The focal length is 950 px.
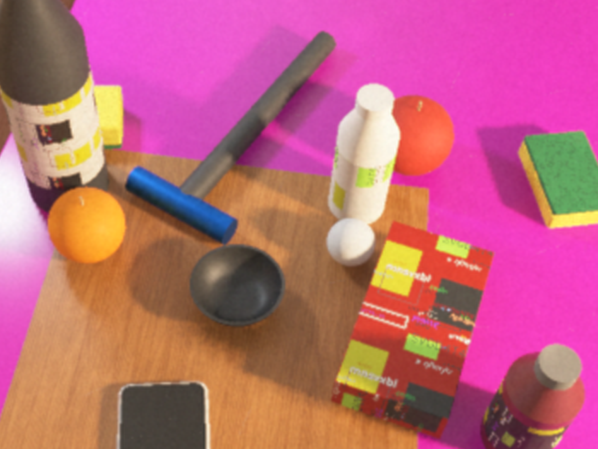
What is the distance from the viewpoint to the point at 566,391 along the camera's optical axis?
2.229ft

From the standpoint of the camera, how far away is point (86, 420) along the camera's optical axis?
75.8cm

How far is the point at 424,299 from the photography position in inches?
31.48

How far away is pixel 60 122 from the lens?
77.3cm

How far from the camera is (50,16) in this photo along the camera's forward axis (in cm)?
70.9

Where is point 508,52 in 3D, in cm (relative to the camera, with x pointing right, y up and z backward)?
(22.6, 18.7, -103.5)

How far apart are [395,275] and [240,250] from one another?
0.138m

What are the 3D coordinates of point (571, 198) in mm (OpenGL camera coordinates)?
(253, 24, -889)

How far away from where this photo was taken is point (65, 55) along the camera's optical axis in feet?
2.391

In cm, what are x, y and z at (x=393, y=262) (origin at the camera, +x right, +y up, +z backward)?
(8.2, -3.2, -82.0)

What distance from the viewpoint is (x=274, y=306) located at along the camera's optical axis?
0.801 m

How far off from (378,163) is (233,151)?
0.517ft

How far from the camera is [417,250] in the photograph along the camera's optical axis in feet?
2.719

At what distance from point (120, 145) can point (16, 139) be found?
134mm

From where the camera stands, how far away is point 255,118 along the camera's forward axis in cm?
92.5
